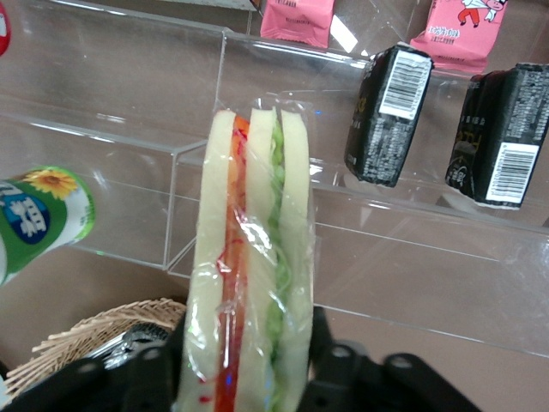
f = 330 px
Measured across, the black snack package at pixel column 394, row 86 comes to 0.04 m.
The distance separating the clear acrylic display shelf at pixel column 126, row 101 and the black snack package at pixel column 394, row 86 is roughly 0.25 m.
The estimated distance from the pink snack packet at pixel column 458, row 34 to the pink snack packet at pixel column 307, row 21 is 0.11 m.
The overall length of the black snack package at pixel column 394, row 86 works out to 0.07 m.
